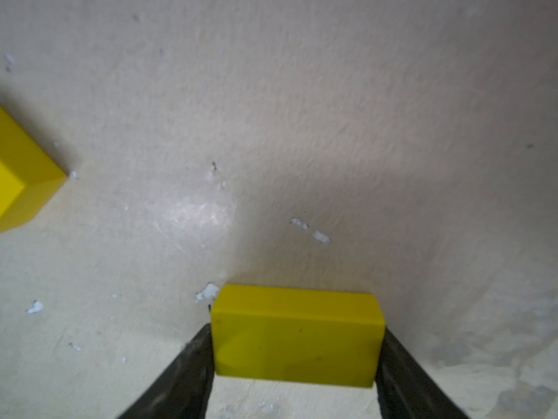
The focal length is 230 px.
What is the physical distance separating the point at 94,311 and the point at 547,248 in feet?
0.597

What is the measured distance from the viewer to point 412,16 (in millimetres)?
63

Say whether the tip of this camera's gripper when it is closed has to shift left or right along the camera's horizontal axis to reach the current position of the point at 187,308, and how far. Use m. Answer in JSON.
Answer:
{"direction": "left", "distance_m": 0.044}

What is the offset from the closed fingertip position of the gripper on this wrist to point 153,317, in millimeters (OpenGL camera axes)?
(-60, 6, -13)

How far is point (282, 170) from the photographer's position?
0.081 metres

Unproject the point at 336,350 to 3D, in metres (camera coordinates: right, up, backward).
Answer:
(0.020, -0.047, -0.083)

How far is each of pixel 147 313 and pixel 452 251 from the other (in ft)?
0.413

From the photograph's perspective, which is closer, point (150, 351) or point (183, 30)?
point (183, 30)

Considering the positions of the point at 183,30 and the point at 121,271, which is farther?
the point at 121,271

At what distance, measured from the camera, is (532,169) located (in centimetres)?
7.1

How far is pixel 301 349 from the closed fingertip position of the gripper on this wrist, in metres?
0.011

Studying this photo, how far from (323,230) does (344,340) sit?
0.118 ft

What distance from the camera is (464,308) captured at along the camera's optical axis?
0.089m

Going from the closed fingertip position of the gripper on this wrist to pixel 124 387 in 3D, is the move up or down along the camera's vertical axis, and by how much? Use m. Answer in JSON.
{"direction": "down", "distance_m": 0.033}

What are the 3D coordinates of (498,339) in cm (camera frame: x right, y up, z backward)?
(9.1, -5.0, -9.2)

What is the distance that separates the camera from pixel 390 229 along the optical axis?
8.3cm

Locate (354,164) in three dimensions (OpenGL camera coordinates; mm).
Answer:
(26, 14, -78)

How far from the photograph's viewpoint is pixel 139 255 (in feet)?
0.322

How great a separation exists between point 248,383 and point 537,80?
15.3 centimetres

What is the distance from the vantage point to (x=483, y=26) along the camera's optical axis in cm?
6.2

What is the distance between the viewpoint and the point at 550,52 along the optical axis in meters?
0.062

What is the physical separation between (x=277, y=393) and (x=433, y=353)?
73 mm

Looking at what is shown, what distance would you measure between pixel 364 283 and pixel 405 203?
3.3 centimetres

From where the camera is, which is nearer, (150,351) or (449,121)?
(449,121)

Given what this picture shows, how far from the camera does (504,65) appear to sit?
2.52 inches
